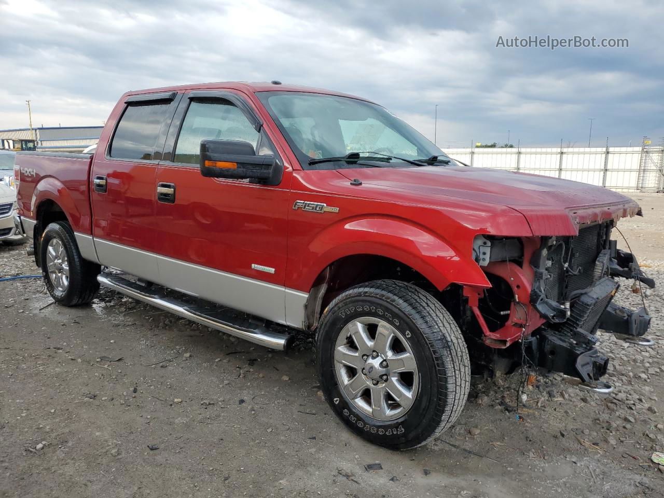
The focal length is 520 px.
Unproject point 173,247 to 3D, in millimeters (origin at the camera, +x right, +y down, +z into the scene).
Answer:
(-1159, -13, 3766)

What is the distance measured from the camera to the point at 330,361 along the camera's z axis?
2941 mm

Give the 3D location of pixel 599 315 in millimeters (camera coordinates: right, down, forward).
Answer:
(1690, 417, 3258)

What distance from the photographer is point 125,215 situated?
414cm

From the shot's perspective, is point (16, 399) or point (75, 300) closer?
point (16, 399)

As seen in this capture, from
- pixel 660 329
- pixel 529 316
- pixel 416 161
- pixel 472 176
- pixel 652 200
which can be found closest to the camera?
pixel 529 316

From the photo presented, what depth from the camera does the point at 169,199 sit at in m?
3.70

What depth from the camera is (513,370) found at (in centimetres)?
292

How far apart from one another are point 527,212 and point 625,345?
2699mm

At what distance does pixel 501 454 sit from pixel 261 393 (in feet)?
5.07

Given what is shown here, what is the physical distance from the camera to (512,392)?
11.4ft

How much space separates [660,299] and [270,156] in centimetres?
484

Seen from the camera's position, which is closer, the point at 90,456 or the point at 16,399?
the point at 90,456

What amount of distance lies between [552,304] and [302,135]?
1779mm

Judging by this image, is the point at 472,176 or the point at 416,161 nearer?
the point at 472,176

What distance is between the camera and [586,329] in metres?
3.16

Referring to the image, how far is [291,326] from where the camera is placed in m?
3.24

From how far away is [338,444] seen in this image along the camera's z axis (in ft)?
9.41

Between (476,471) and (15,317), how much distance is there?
444cm

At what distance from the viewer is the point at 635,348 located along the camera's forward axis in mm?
4262

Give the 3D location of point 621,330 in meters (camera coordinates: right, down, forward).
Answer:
(1.88, 0.53, 3.36)

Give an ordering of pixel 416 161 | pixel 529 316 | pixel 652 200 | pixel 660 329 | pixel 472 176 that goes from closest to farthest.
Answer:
pixel 529 316, pixel 472 176, pixel 416 161, pixel 660 329, pixel 652 200

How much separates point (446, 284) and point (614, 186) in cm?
2998
